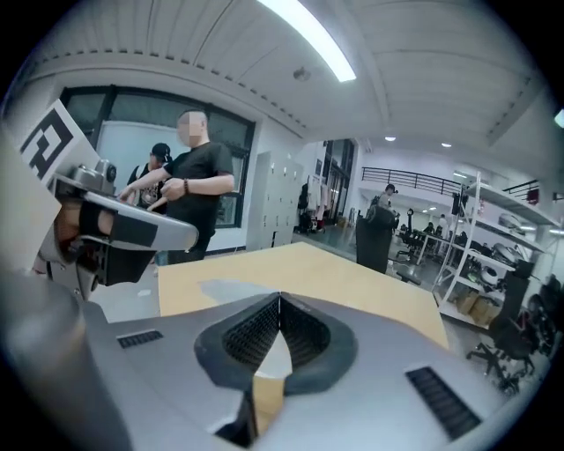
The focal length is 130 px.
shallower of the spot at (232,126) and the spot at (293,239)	The spot at (232,126)
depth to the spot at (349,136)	2.17 m
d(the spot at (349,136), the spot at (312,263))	2.77 m
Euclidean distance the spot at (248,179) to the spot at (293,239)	1.73 m
